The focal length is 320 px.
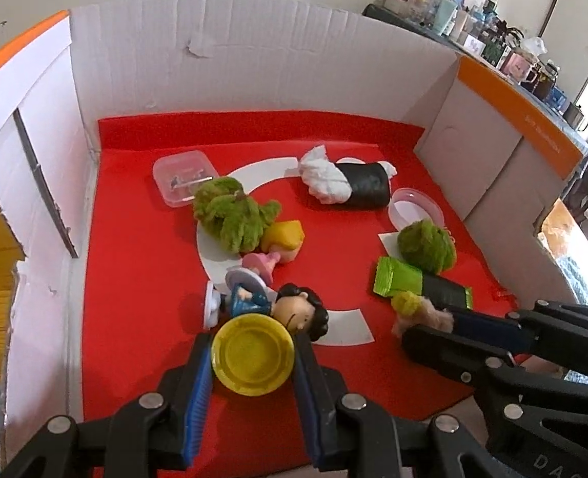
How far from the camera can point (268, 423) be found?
0.11 m

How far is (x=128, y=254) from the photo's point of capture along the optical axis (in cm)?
14.4

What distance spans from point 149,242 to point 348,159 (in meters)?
0.16

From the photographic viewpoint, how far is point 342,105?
22.0 cm

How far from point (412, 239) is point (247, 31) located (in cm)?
15.7

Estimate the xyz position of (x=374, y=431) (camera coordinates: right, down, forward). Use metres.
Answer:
(0.021, 0.046, 0.065)

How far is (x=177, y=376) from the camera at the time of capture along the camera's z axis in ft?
0.28

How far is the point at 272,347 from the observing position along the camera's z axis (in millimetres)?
109

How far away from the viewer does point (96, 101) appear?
15.3 centimetres

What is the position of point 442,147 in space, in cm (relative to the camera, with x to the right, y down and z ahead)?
(12.9, -7.9, 24.1)

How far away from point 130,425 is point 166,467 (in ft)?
0.05

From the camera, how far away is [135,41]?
0.449 ft

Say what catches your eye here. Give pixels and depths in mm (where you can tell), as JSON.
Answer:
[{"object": "cardboard box", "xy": [252, 56], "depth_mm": 173}, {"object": "red mat", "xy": [139, 297], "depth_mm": 131}, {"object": "blonde figurine", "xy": [278, 243], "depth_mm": 150}, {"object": "shaggy green puff", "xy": [231, 215], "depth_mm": 142}, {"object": "round yellow plastic cap", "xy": [253, 355], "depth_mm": 108}, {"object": "small clear square container", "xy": [183, 177]}]

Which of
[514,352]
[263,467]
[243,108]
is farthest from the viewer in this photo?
[243,108]

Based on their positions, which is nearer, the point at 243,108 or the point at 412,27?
the point at 243,108

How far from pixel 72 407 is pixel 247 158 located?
7.06 inches

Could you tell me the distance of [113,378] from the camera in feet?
0.34

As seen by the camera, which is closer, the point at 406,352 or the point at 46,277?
the point at 46,277
